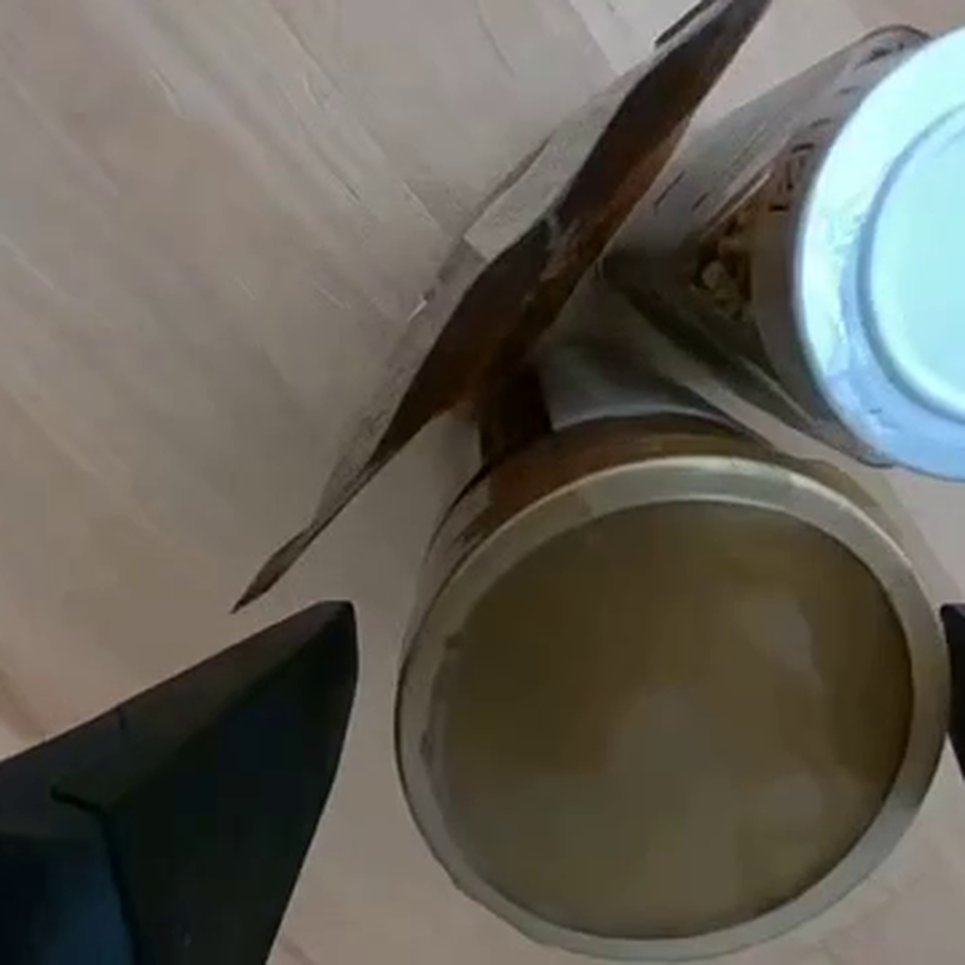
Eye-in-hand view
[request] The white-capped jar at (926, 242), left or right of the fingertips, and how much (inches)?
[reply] right by 0.9 in
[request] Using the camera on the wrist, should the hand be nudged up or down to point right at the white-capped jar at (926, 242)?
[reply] up
